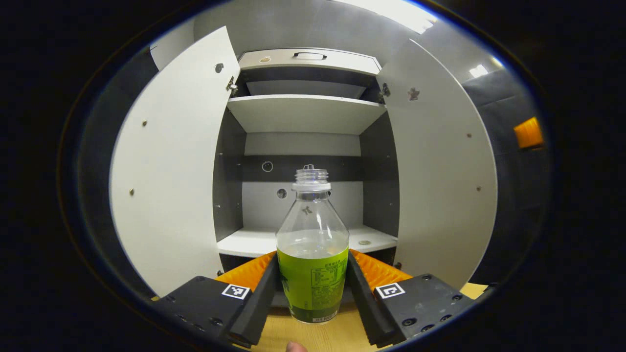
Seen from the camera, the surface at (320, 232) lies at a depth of 10.9 centimeters.
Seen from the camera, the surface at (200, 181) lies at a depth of 25.9 centimeters.
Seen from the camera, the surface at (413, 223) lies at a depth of 29.7 centimeters.
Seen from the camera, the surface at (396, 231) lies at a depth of 36.8 centimeters.
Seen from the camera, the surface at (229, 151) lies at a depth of 43.5 centimeters.
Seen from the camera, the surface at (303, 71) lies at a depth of 41.3 centimeters.
